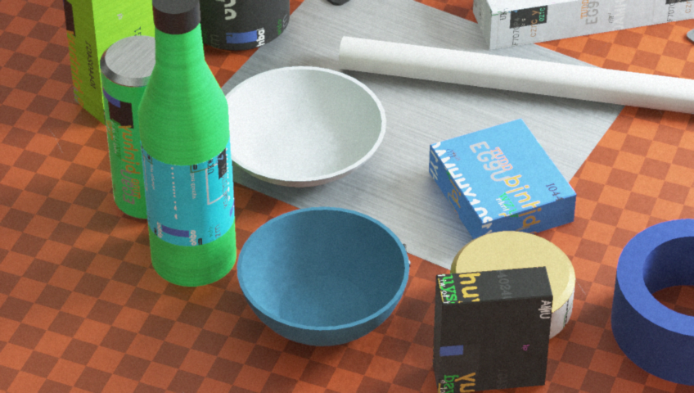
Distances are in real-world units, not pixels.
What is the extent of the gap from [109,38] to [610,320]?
41.8 cm

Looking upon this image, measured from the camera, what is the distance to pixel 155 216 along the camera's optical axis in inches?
57.51

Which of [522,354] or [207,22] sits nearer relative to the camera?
[522,354]

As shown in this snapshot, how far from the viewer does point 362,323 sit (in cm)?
140.8

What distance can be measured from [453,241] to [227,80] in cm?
24.3

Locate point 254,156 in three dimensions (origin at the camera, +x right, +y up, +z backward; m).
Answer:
(-0.068, 0.029, -1.582)

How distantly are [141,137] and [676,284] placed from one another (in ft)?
1.264

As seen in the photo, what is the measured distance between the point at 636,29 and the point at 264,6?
0.296m

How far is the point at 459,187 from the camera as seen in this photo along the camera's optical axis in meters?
1.525

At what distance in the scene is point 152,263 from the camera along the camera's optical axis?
1507 mm

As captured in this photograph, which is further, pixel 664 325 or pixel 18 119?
pixel 18 119

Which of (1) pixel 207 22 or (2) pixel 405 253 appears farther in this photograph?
(1) pixel 207 22

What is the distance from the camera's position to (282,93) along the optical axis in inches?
63.67

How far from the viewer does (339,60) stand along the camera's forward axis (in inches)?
64.78

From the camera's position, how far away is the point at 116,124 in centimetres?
148.0

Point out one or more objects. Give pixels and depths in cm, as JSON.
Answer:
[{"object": "bottle", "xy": [186, 154], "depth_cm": 140.7}, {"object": "bowl", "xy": [322, 274], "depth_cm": 149.5}]

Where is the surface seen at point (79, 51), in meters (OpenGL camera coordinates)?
(-0.198, 0.107, -1.587)

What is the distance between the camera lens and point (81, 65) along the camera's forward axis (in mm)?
1595
